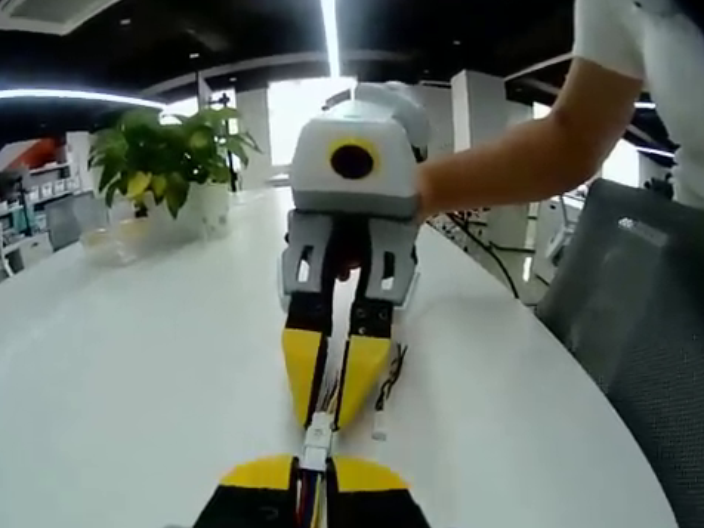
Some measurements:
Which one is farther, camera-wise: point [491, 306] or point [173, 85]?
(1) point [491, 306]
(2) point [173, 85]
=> (2) point [173, 85]
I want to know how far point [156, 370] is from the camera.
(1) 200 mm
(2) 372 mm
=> (1) 200 mm
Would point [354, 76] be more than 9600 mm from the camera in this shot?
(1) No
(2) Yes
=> (1) No
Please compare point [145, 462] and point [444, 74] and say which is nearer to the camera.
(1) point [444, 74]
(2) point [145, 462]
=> (2) point [145, 462]
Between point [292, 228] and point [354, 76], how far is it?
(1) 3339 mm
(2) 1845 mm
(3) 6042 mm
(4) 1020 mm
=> (3) 6042 mm
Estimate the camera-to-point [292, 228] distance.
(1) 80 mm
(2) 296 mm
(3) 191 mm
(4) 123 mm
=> (3) 191 mm
